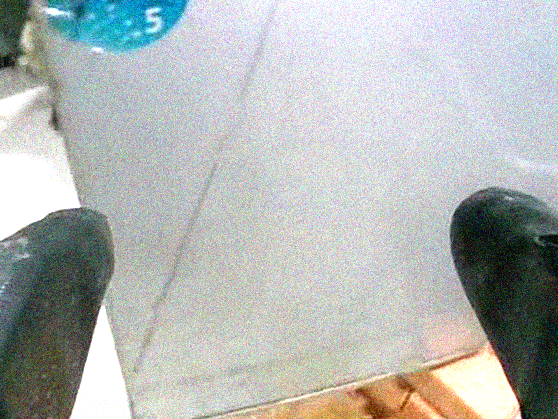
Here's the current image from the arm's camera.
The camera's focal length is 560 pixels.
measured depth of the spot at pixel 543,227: 0.080 meters.
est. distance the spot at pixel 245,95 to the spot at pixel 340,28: 0.066 meters.
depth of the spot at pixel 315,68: 0.333 meters.
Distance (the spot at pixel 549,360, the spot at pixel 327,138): 0.308 meters.
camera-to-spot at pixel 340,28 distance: 0.319 meters.
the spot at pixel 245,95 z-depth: 0.326 meters.
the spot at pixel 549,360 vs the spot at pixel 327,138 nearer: The spot at pixel 549,360.
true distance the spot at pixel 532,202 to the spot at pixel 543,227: 0.011 meters.
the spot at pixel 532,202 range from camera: 0.090 meters.
